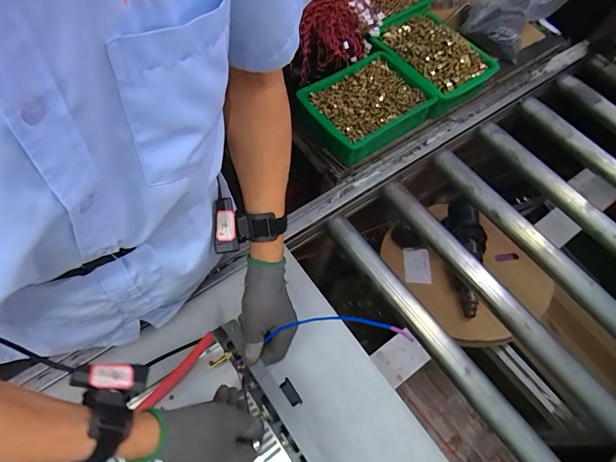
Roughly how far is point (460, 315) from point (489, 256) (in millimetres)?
175

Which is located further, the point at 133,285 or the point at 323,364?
the point at 323,364

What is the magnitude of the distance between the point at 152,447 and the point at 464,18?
1123mm

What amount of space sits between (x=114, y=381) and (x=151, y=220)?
17.1 centimetres

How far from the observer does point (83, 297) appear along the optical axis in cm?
41.3

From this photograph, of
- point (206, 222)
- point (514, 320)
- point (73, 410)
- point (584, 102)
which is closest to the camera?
point (73, 410)

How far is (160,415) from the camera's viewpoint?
384mm

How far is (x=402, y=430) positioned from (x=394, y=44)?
753mm

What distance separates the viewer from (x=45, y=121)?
0.205 m

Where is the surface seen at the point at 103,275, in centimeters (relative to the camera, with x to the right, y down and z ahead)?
(-21.1, 4.6, 40.6)

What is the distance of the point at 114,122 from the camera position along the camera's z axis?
0.256 meters

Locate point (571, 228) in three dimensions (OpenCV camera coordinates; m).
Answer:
(0.708, -0.007, 1.060)

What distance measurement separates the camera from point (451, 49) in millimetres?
825

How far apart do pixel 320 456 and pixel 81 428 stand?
275mm

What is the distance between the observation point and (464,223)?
945 millimetres

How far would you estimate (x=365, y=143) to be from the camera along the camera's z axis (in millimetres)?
753

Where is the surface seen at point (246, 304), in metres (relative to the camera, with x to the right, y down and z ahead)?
(-0.080, 0.095, 0.510)

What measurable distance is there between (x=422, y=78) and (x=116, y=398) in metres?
0.767

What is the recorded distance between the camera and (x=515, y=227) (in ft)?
2.542

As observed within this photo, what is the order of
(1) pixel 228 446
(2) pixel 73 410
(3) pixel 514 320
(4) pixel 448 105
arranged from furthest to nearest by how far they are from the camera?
(4) pixel 448 105 → (3) pixel 514 320 → (1) pixel 228 446 → (2) pixel 73 410

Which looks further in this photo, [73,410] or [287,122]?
[287,122]

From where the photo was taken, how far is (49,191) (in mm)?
231

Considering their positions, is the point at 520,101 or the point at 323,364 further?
the point at 520,101
